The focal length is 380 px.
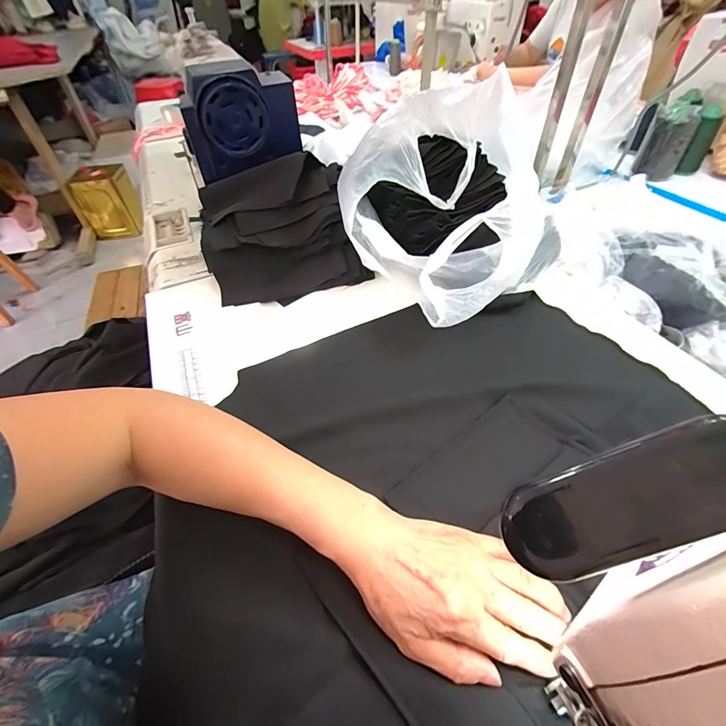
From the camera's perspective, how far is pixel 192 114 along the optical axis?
0.55 metres

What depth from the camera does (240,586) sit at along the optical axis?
274 mm

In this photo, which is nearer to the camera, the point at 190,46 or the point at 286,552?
the point at 286,552

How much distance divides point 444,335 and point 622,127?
24.84 inches

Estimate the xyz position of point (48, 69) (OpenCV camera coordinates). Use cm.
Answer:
(-141.8, -132.3, 169.2)

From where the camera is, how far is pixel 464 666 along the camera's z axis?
223 millimetres

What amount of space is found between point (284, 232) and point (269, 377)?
0.765 feet

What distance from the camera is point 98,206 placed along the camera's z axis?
82.69 inches

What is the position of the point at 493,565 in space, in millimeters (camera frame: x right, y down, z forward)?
(85, 131, 243)

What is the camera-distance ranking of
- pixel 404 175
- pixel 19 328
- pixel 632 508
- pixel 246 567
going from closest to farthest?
pixel 632 508
pixel 246 567
pixel 404 175
pixel 19 328

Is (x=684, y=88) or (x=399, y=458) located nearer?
(x=399, y=458)

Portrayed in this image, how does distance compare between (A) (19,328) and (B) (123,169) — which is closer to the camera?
(A) (19,328)

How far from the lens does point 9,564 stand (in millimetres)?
474

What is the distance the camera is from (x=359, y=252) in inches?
16.97

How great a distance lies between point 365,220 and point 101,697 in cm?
55.3

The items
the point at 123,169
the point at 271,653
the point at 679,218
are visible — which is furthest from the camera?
the point at 123,169

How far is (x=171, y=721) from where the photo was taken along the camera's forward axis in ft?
0.76

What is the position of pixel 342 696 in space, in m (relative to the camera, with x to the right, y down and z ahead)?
(-0.012, 0.199, 0.224)

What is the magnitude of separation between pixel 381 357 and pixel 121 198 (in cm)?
230.4

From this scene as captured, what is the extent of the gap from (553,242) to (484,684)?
1.618 feet

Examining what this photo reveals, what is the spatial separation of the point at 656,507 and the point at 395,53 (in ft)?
6.09

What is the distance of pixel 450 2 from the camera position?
1.32m

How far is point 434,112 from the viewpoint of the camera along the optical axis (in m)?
0.48
